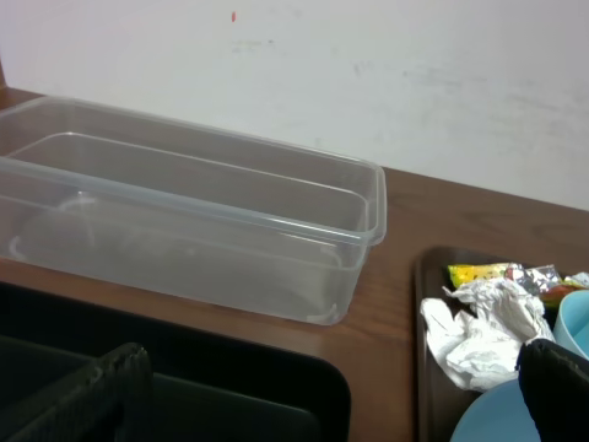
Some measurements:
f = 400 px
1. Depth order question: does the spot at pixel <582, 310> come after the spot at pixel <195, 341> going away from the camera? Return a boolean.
True
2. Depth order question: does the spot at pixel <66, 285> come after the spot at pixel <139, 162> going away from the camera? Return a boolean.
False
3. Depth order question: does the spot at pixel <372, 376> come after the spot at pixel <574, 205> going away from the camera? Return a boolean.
False
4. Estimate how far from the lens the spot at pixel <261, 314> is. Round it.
32 cm.
